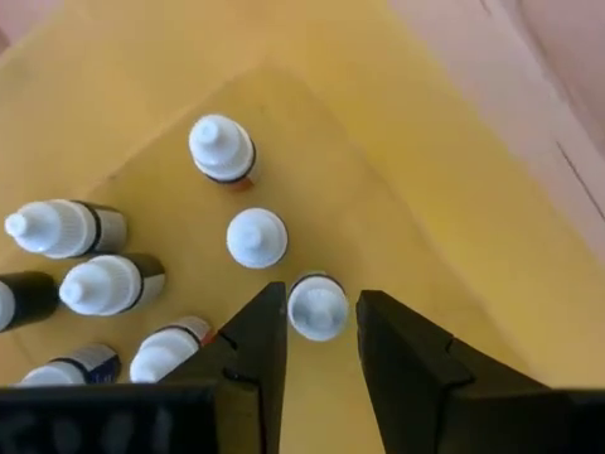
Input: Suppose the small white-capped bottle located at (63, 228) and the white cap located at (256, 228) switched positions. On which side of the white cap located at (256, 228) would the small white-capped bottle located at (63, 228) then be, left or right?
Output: right
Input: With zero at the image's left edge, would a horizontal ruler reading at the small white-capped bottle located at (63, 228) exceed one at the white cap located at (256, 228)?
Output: no
